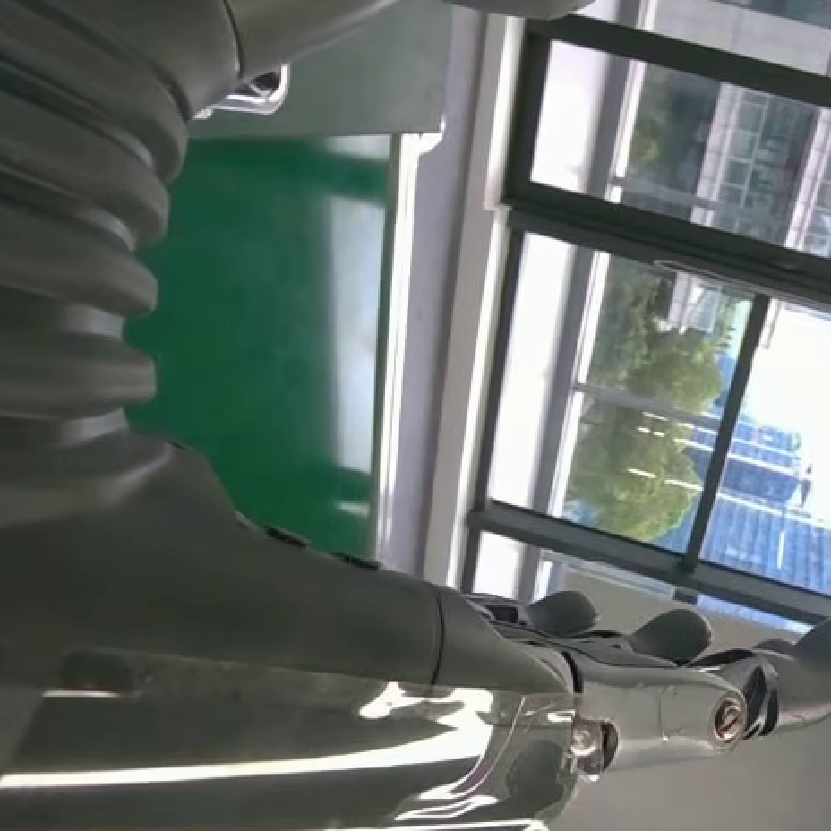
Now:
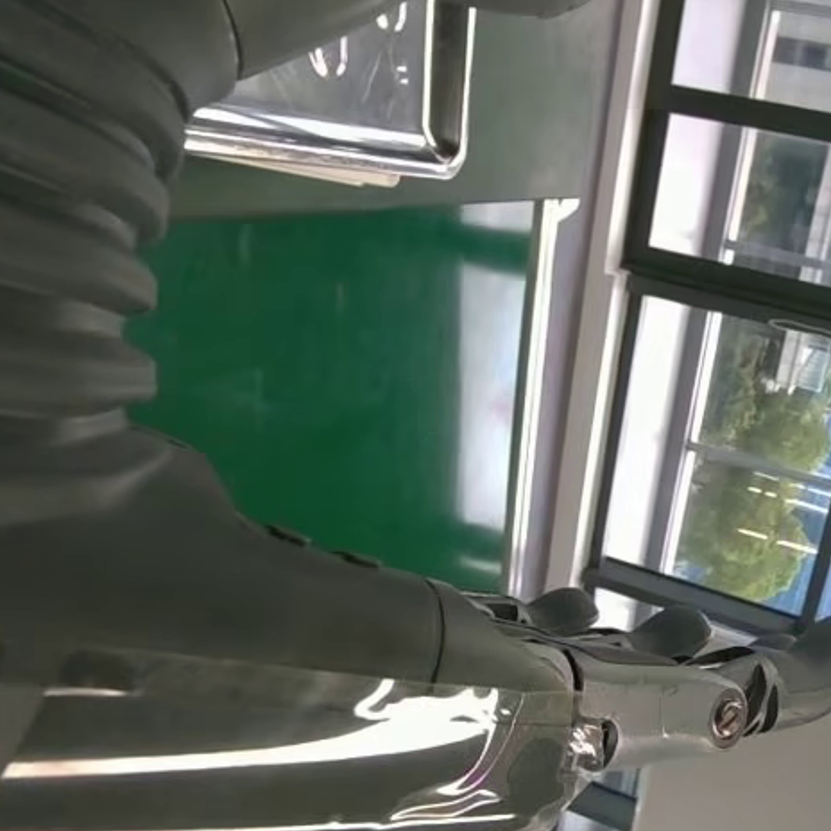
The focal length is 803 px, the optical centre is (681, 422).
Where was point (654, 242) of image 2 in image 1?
[537, 177]
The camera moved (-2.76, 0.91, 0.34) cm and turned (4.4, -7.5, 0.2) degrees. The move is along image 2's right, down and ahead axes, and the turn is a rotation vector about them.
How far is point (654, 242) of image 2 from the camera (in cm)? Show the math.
In image 1: (537, 177)
Lens distortion: small
With the camera's turn undone = (537, 177) rotated by (-4.4, 7.5, -0.2) degrees = (645, 246)
Disparity in x = 645 - 654 = -9 px, too small to triangulate
Estimated depth ≈ 310.6 cm
